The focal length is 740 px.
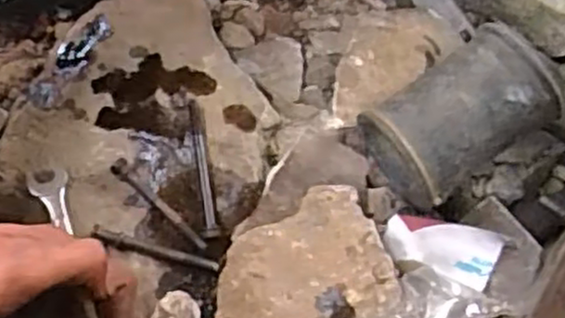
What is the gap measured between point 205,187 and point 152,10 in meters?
0.153

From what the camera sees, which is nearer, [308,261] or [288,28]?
[308,261]

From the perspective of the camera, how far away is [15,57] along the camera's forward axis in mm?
569

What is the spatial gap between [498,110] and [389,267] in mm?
121

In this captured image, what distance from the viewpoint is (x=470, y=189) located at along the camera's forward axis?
52.1cm

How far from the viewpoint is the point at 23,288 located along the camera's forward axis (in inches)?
12.35

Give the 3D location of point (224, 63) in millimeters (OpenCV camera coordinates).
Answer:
(-43, -71, 548)

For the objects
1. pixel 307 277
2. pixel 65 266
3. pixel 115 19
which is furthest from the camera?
pixel 115 19

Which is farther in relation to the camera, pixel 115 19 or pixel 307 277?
pixel 115 19

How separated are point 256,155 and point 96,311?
19.5 cm

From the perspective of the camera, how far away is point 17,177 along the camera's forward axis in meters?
0.518

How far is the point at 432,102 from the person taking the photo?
468mm

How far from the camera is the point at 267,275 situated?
0.472 metres

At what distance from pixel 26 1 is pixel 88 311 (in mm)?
318

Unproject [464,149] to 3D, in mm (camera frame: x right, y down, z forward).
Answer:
(115, -6, 467)

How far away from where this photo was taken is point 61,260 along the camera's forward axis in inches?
12.70

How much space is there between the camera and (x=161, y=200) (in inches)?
19.81

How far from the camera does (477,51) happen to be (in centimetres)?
47.8

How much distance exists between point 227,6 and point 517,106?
0.798ft

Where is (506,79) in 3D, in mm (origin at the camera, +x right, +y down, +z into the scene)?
(141, -50, 464)

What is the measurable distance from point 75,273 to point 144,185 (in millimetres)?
180

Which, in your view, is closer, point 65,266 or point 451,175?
point 65,266

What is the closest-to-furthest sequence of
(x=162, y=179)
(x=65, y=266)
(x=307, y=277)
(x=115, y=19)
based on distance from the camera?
(x=65, y=266) → (x=307, y=277) → (x=162, y=179) → (x=115, y=19)
